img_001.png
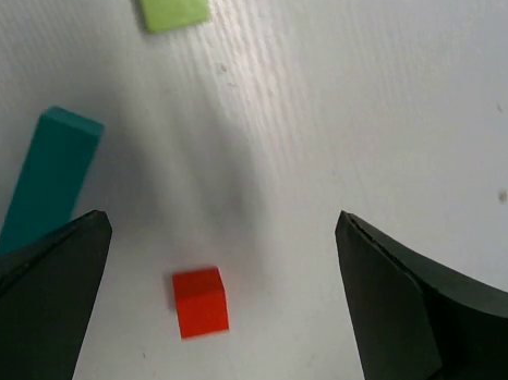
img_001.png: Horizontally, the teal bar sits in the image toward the left.
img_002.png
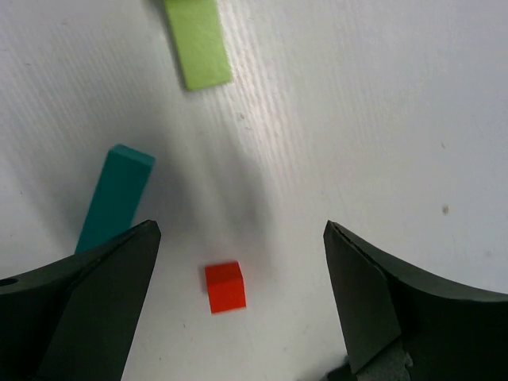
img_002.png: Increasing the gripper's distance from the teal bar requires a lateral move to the right.
